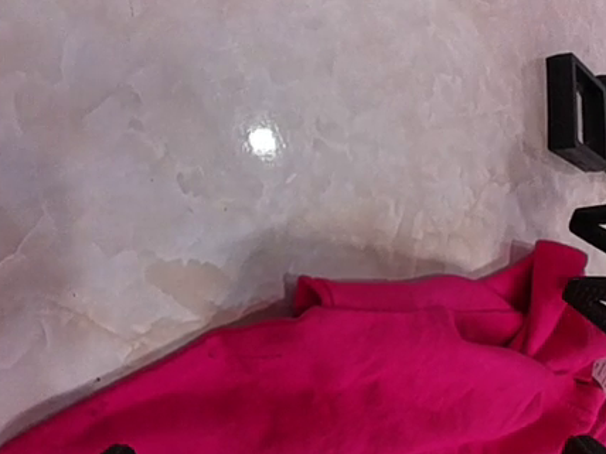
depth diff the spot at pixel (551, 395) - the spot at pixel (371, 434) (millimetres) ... 78
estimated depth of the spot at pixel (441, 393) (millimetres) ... 183
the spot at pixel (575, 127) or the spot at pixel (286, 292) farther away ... spot at pixel (575, 127)
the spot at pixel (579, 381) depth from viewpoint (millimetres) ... 280
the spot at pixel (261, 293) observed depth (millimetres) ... 167
